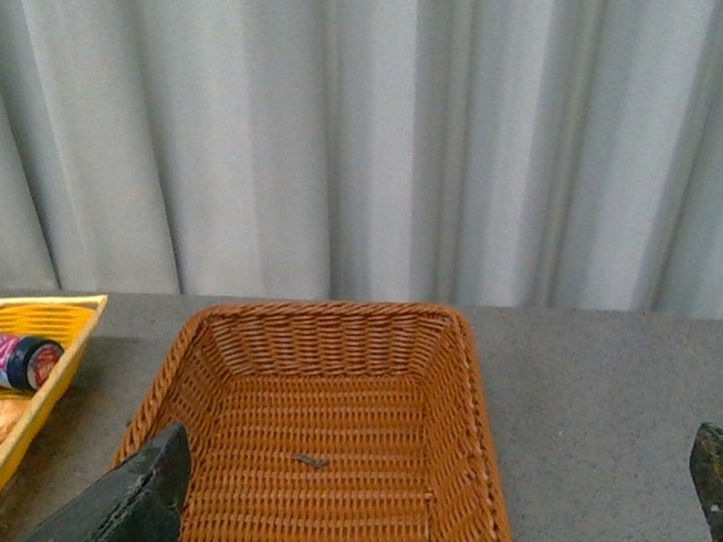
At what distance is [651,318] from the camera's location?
65.9 cm

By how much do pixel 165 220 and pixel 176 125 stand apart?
0.104 m

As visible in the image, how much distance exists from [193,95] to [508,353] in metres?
0.400

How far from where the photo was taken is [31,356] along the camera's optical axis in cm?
50.8

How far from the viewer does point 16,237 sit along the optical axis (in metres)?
0.669

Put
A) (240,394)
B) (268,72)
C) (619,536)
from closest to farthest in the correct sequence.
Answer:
(619,536)
(240,394)
(268,72)

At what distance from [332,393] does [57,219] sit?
38.0cm

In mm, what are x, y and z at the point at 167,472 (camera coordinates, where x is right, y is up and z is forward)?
(-28, -29, 88)

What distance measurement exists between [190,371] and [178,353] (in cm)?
1.8

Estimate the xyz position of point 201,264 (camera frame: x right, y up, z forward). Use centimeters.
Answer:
(-18.1, 0.6, 69.5)

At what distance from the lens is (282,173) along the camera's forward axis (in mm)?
617

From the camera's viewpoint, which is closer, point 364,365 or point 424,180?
point 364,365

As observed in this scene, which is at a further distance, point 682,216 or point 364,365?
point 682,216

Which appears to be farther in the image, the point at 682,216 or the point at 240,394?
the point at 682,216

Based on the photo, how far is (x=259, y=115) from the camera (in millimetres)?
584

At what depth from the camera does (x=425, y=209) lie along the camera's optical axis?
2.119 ft

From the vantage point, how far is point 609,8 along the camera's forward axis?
56.8cm

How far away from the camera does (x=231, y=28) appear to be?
1.806 feet

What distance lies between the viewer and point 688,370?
1.882 feet

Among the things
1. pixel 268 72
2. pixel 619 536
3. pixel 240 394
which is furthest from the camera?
pixel 268 72

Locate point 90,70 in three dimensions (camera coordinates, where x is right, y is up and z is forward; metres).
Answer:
(-0.245, 0.181, 0.565)

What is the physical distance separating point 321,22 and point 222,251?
0.856 ft

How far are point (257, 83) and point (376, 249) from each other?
21.3 cm
